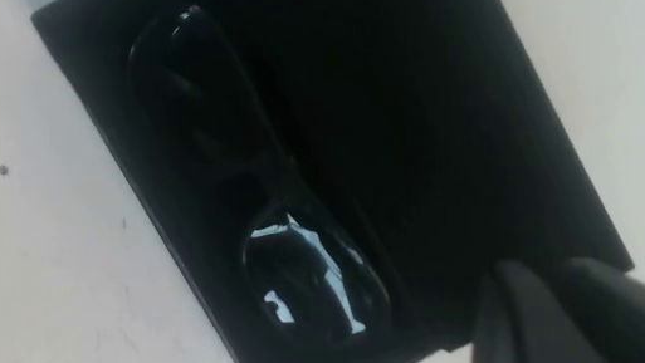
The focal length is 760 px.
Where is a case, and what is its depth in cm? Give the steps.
Location: (402, 78)
Edge pixels: (152, 218), (516, 33)
Apparent span = √((516 − 152)² + (218 − 33)²) = 408 px
Actual span ≈ 13.2 cm
Distance = focal length × actual span ÷ apparent span = 760 × 13.2 ÷ 408 = 24.6 cm
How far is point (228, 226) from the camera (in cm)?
25.5
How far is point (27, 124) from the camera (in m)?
0.280
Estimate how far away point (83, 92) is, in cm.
24.7
